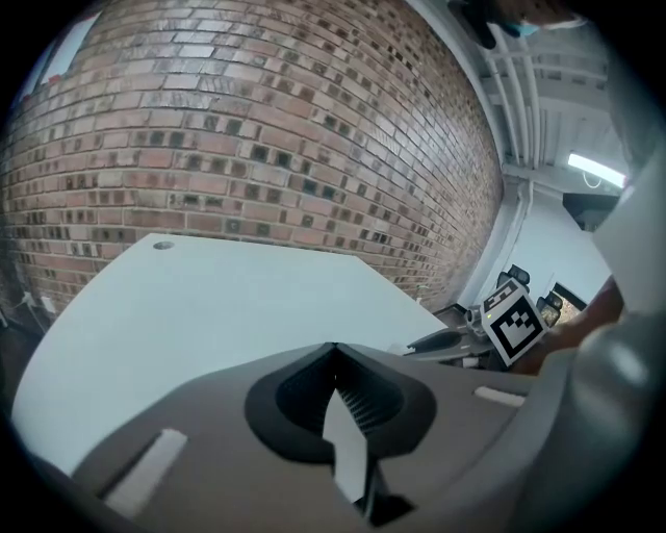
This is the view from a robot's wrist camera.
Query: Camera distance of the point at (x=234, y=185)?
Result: Measured from the camera, the point at (x=234, y=185) is 40.3 cm away.
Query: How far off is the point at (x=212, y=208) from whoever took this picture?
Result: The depth of the point at (x=212, y=208) is 40.0 cm.
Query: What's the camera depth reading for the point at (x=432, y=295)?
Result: The point at (x=432, y=295) appears at a camera distance of 154.0 cm.
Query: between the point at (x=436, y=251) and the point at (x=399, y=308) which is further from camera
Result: As for the point at (x=436, y=251) and the point at (x=399, y=308), the farther away is the point at (x=436, y=251).
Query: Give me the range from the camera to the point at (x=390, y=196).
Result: Looking through the camera, the point at (x=390, y=196) is about 69.0 cm away.
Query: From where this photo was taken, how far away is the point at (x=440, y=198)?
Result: The distance between the lens and the point at (x=440, y=198) is 88.3 cm.
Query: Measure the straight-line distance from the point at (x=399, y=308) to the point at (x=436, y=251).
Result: Measured point to point, the point at (x=399, y=308) and the point at (x=436, y=251) are 102.8 cm apart.
